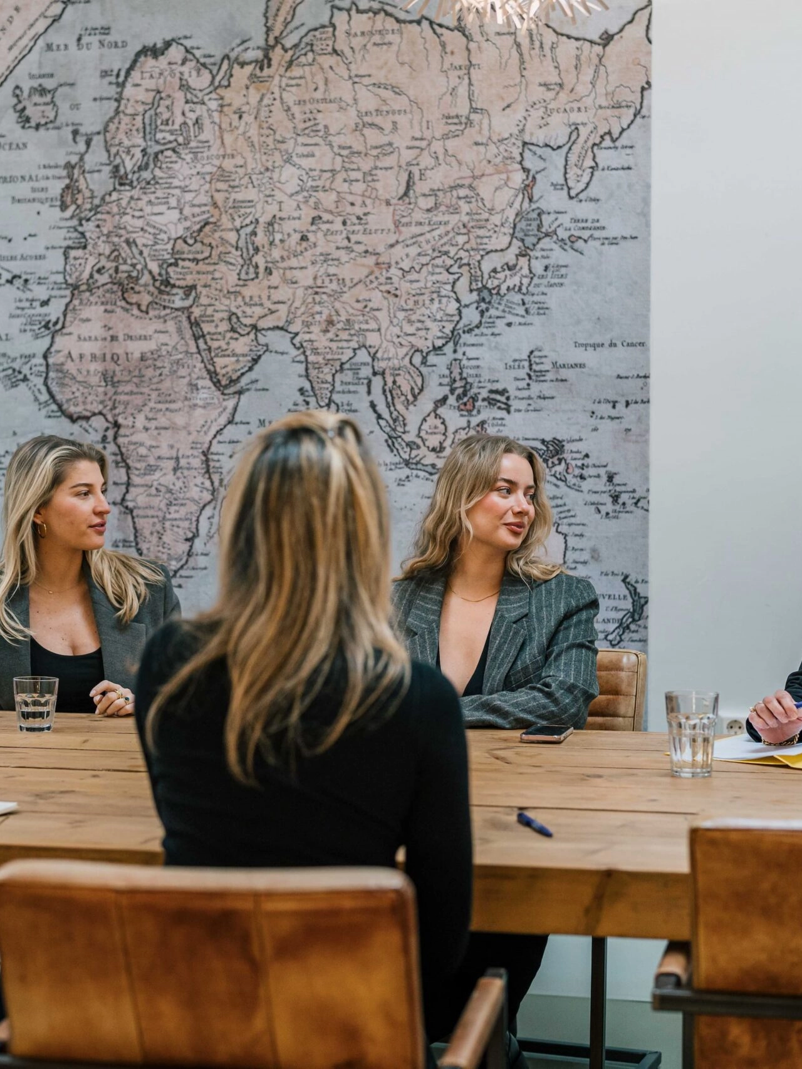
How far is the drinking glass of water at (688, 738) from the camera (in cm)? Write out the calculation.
Edge pixels: (691, 690), (691, 777)
True size ≈ 14.7 cm
Size in pixels = 777 − 690 = 87 px
Focal length ≈ 1340 px
Distance from the camera = focal length × true size / size in pixels = 1340 × 14.7 / 87 = 226.4 cm
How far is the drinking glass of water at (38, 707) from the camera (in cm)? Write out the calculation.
Edge pixels: (35, 675), (35, 731)
True size ≈ 11.6 cm
Size in pixels = 731 − 675 = 56 px
Distance from the camera = focal length × true size / size in pixels = 1340 × 11.6 / 56 = 277.6 cm
